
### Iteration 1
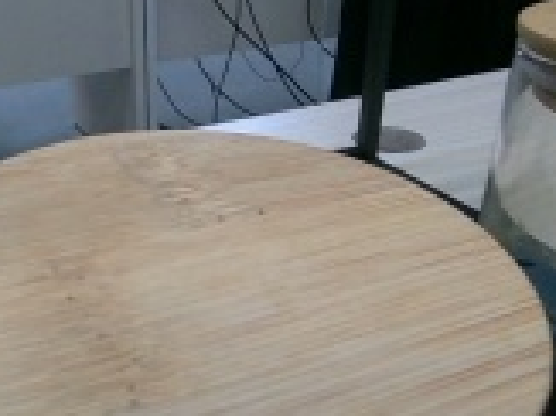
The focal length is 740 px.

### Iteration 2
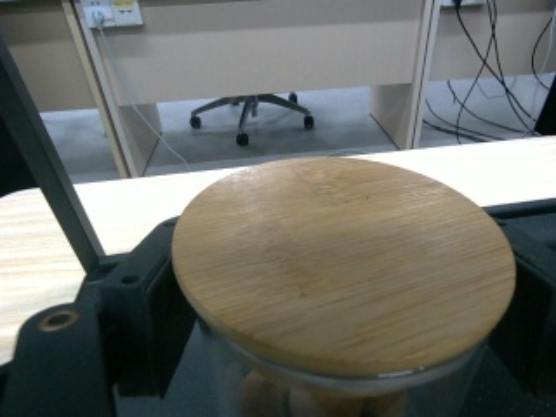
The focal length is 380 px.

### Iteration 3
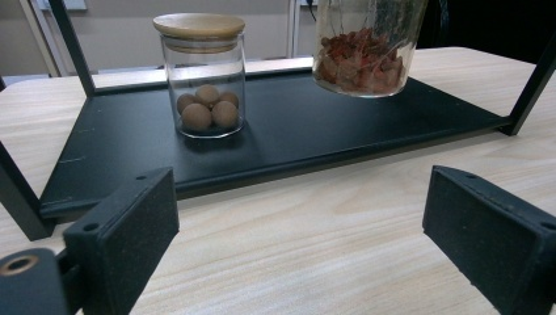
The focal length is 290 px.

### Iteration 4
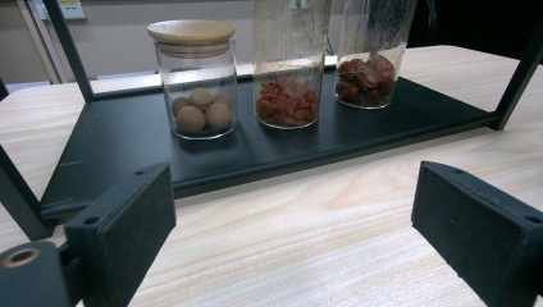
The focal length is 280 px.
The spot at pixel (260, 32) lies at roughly 22.3 centimeters from the camera.
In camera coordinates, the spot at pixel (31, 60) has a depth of 132.9 centimeters.
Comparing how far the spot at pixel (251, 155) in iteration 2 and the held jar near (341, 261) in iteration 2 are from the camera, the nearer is the held jar near (341, 261) in iteration 2.
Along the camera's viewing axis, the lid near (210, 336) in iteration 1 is 6.0 centimeters out.
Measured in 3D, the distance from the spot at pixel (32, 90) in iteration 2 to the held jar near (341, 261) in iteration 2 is 169.2 centimeters.
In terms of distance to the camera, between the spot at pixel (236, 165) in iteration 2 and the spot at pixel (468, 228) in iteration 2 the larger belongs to the spot at pixel (236, 165) in iteration 2.
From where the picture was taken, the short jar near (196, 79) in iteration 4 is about 21.3 centimeters away.
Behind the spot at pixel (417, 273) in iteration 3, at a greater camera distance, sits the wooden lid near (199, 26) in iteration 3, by 4.9 centimeters.
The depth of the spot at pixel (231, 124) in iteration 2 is 212.8 centimeters.
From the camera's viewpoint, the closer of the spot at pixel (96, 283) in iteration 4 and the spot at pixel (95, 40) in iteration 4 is the spot at pixel (96, 283) in iteration 4.
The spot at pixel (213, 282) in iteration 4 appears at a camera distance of 14.0 centimeters.
